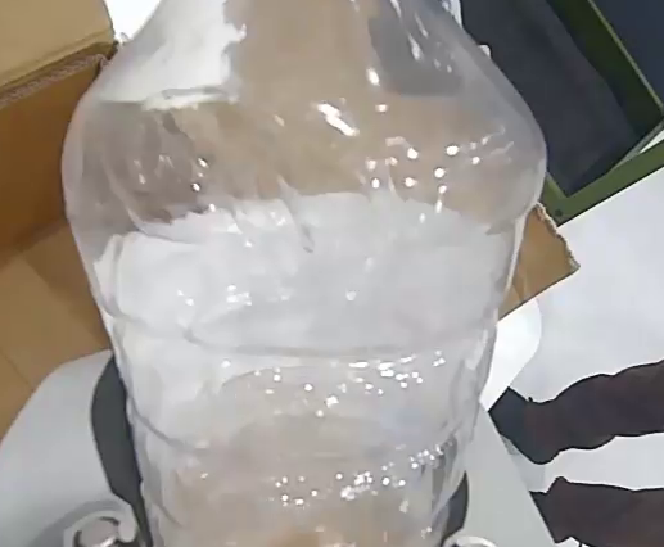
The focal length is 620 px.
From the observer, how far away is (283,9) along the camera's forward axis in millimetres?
78

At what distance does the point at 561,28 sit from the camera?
1.15 m

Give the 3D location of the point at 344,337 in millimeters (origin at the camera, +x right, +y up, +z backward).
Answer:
(2, -8, -78)

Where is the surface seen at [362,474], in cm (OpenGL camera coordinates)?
(0.5, -2.9, -8.5)

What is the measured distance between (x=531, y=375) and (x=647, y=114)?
1.916 feet

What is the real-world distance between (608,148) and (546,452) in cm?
60.8

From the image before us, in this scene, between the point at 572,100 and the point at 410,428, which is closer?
the point at 410,428

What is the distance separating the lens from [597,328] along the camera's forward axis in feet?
5.19

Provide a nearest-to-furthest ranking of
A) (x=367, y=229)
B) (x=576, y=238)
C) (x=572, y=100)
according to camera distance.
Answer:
(x=367, y=229) → (x=572, y=100) → (x=576, y=238)

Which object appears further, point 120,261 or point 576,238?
point 576,238

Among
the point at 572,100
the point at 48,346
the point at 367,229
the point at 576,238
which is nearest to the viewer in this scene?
the point at 367,229

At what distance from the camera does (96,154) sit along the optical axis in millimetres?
81

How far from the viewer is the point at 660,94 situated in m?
1.15

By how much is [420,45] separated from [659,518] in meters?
1.07

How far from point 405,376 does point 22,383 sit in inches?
14.96

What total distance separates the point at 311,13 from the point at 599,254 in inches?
68.84

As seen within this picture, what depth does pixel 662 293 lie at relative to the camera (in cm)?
174.0

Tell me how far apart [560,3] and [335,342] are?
1232mm

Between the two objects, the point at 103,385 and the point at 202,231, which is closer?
the point at 202,231

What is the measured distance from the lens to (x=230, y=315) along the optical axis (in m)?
0.08

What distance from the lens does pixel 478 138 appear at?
8.1 cm

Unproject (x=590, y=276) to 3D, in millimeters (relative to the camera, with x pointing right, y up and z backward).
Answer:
(661, -10, -1639)

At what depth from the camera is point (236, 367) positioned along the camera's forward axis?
8.0 centimetres
